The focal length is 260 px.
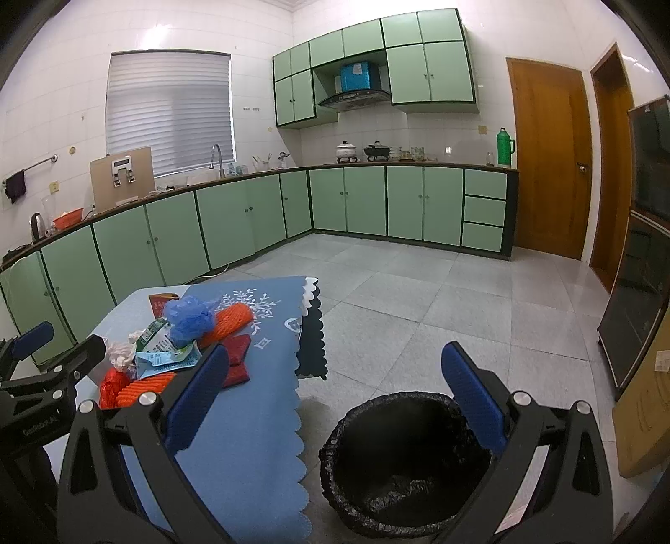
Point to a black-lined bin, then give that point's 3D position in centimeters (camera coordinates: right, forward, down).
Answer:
(402, 465), at (17.3, 51.9, 50.1)

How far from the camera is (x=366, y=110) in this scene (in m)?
2.520

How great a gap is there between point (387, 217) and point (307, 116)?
1.485 m

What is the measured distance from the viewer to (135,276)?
1409 mm

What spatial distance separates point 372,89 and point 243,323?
2.448m

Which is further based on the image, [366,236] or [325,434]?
[366,236]

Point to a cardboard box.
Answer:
[645, 402]

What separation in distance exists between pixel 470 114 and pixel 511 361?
2.308m

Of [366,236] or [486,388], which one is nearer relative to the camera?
[486,388]

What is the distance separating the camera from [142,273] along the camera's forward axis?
1458 mm

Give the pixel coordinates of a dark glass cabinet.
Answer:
(641, 268)

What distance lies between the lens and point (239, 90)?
7.250 ft

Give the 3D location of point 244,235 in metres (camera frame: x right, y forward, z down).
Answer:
(-0.823, 2.175, -0.341)

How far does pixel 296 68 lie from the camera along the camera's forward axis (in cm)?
227.7

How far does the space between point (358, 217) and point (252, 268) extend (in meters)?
1.166

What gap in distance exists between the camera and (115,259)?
4.140 feet

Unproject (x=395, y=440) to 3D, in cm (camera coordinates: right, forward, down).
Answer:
(14.7, 53.5, 42.0)

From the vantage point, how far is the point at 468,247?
6.613 feet

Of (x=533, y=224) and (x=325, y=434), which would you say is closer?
(x=325, y=434)

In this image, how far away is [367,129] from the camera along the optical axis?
2605 millimetres
